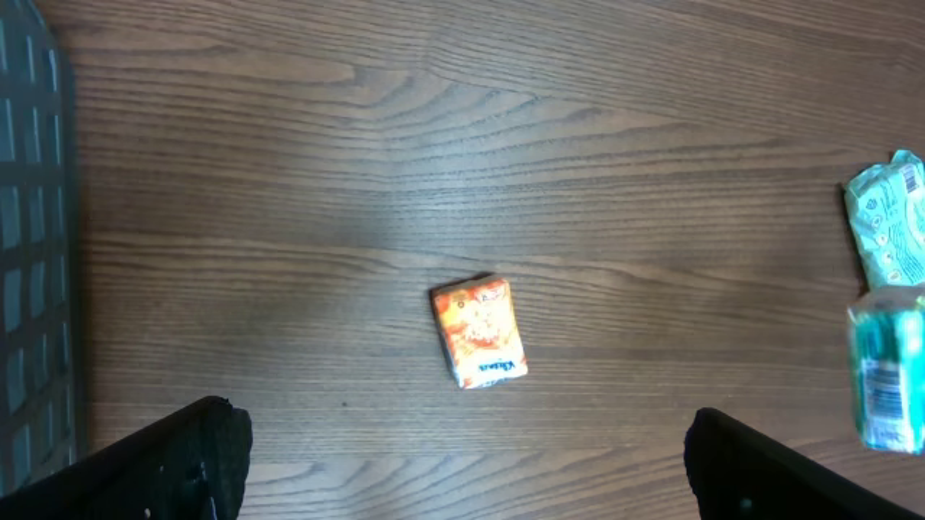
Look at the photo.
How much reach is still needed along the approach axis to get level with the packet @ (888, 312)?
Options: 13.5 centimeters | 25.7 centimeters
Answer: 13.5 centimeters
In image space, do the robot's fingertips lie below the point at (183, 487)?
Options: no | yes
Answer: no
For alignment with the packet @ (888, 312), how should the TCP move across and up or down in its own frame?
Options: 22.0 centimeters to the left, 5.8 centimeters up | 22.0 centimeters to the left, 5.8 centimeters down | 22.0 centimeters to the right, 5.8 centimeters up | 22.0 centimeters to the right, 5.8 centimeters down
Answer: 22.0 centimeters to the right, 5.8 centimeters down
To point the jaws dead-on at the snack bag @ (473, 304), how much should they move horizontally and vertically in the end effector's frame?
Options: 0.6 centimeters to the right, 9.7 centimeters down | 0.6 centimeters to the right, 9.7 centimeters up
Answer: 0.6 centimeters to the right, 9.7 centimeters down
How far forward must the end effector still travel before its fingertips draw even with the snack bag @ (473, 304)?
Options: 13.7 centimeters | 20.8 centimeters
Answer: 20.8 centimeters
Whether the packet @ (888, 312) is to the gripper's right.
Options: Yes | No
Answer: Yes
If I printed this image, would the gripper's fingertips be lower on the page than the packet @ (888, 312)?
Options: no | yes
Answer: yes
